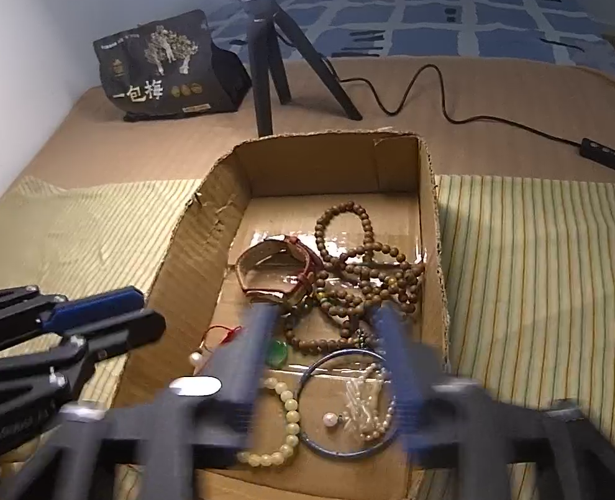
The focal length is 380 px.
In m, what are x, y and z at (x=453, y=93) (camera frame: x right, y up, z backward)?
(0.169, 0.179, -0.393)

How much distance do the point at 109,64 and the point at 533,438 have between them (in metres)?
0.634

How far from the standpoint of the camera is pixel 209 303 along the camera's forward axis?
0.285 metres

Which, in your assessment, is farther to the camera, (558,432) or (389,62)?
(389,62)

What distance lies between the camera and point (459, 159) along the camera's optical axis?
33.1 centimetres

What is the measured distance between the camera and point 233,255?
12.28 inches

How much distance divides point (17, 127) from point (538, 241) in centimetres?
82.6

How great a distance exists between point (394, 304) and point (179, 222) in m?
0.161

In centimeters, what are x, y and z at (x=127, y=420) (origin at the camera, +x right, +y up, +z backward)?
(-4.1, -4.0, -7.5)

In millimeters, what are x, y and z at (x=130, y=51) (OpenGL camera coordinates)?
(-260, 279, -454)

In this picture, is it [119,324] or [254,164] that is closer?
[119,324]

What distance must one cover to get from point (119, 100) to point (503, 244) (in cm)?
56.4

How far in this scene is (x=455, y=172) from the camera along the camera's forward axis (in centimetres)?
32.2

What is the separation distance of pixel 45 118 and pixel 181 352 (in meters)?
0.656

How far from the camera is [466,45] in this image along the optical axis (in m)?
0.485

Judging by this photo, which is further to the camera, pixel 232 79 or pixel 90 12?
pixel 90 12

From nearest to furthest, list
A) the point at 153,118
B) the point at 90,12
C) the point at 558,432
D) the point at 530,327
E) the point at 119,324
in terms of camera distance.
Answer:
the point at 558,432 < the point at 119,324 < the point at 530,327 < the point at 153,118 < the point at 90,12

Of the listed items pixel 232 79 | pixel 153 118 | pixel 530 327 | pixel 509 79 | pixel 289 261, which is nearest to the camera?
pixel 530 327

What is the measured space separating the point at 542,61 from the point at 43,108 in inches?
35.02

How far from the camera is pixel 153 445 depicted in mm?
64

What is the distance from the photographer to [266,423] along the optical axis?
0.222m

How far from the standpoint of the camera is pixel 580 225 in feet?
0.808

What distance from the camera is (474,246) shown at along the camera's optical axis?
0.267 m
